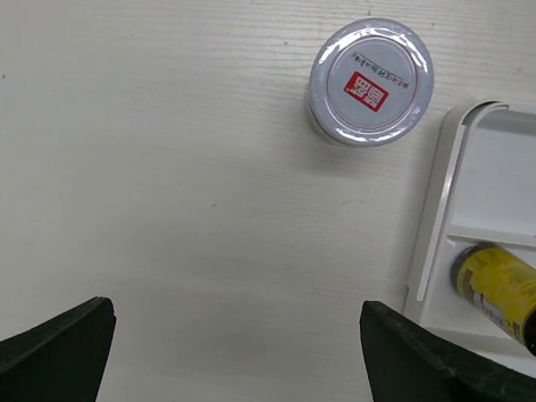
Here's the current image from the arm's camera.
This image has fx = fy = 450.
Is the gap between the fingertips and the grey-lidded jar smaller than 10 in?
Yes.

